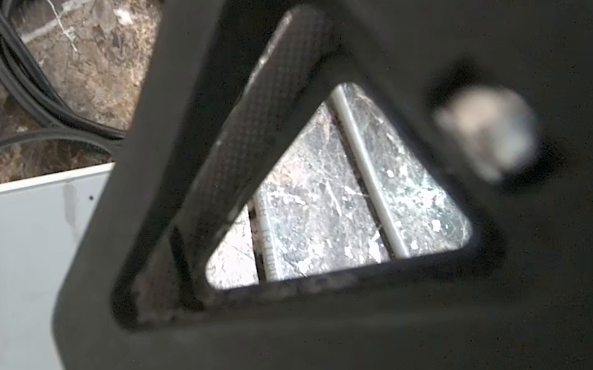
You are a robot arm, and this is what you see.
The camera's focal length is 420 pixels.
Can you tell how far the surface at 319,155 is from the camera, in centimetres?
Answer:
It's about 21.2 centimetres away.
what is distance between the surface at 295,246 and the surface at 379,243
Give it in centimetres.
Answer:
My estimate is 4.6 centimetres.
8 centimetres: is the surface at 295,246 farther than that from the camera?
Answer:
Yes.
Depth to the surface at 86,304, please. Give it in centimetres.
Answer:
About 6.1 centimetres.
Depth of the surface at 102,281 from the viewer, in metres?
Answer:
0.059 metres.
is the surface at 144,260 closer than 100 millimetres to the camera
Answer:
Yes.
